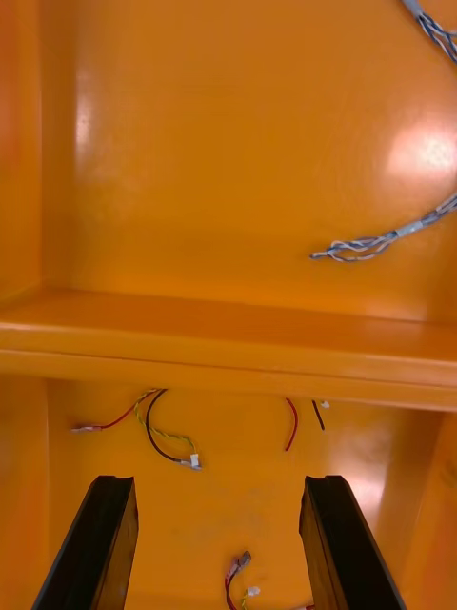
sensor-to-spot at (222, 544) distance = 30.8 centimeters
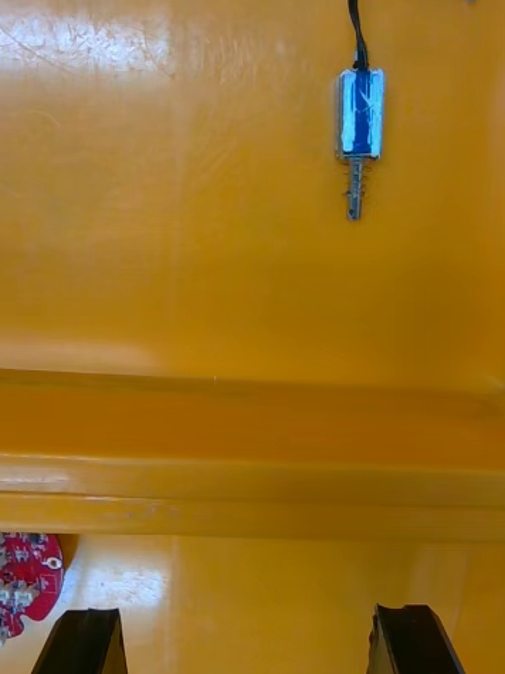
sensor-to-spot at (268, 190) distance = 22.4 centimeters
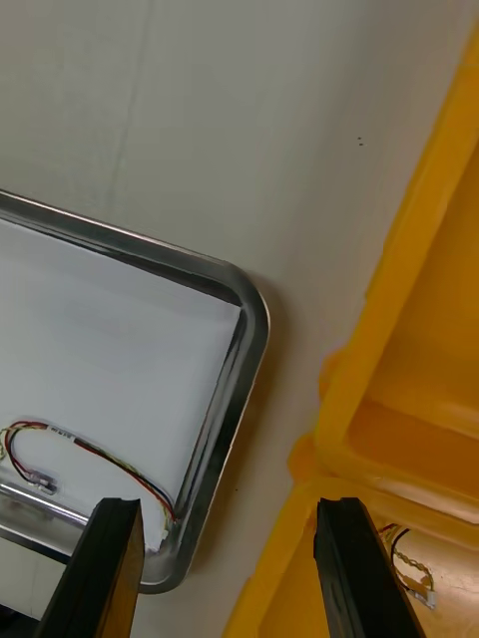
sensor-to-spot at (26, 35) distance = 24.1 centimeters
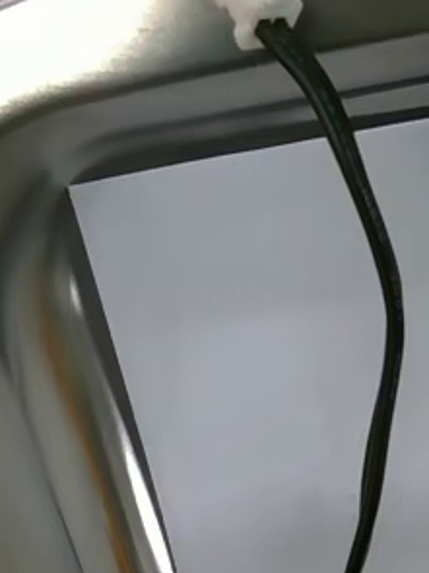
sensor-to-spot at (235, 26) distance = 8.2 centimeters
